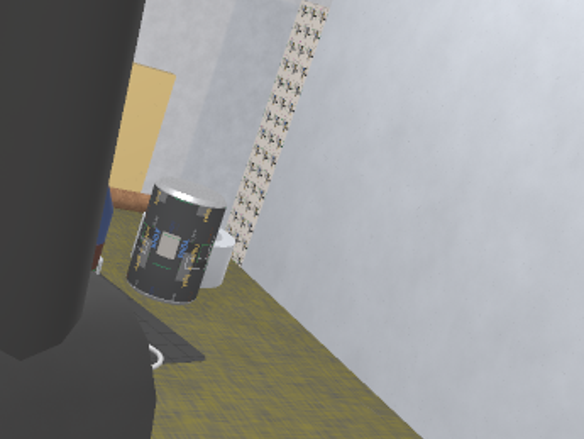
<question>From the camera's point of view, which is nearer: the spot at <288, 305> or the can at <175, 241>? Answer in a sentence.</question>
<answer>The spot at <288, 305> and the can at <175, 241> differ in depth, and the closer of them is the can at <175, 241>.</answer>
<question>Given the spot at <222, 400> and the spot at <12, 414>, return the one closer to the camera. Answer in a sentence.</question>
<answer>Between the spot at <222, 400> and the spot at <12, 414>, the one that comes first in depth is the spot at <12, 414>.</answer>
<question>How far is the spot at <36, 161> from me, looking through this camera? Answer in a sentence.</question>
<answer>The estimated depth of the spot at <36, 161> from the camera is 31.1 cm.</answer>
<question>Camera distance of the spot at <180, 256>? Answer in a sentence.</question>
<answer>The distance between the lens and the spot at <180, 256> is 87.1 cm.</answer>
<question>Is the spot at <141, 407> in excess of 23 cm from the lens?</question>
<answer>yes</answer>
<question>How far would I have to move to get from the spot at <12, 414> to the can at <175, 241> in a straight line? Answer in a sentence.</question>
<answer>distance from the spot at <12, 414> to the can at <175, 241> is roughly 55.2 cm</answer>
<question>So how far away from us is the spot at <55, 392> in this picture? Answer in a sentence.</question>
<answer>In camera coordinates, the spot at <55, 392> has a depth of 33.1 cm.</answer>
